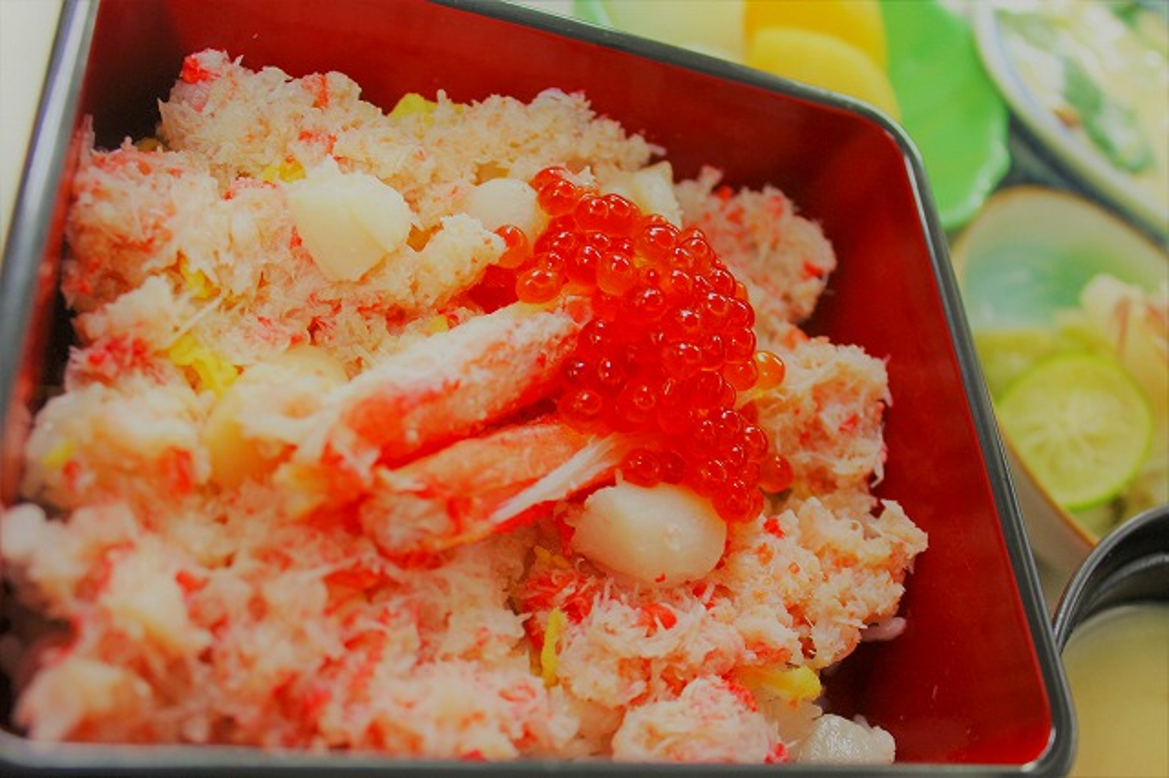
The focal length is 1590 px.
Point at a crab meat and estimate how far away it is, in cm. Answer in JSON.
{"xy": [442, 388], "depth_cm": 24.6}
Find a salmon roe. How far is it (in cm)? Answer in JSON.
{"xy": [651, 344], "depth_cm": 26.4}
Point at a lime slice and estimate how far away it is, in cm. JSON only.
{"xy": [1078, 428], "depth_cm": 36.4}
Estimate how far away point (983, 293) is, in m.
0.385
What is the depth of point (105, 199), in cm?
24.7
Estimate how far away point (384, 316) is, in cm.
26.8
